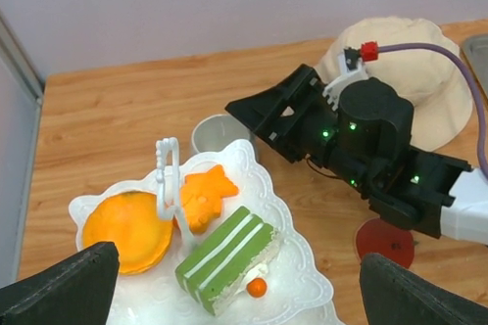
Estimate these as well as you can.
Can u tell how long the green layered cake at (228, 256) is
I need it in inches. Around 2.6 in long.
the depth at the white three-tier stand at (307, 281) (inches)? Roughly 10.8 in from the viewpoint.
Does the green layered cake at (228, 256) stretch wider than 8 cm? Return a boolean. false
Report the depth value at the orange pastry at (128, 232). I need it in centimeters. I'd say 27.6 cm.
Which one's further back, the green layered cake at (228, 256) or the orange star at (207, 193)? It would be the orange star.
